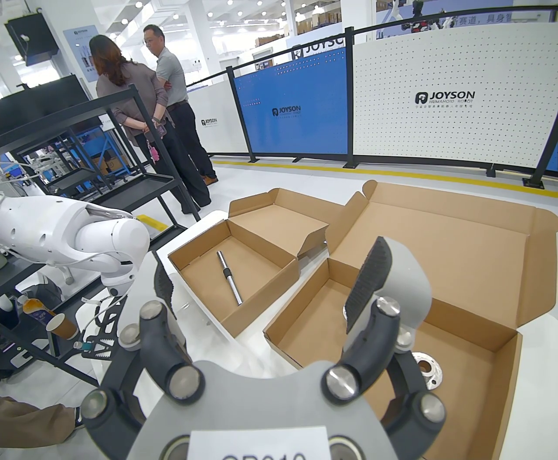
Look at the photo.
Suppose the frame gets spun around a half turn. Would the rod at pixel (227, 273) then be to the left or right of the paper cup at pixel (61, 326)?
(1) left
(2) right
(1) left
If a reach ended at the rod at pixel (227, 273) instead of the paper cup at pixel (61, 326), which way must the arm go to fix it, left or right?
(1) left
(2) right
(1) left
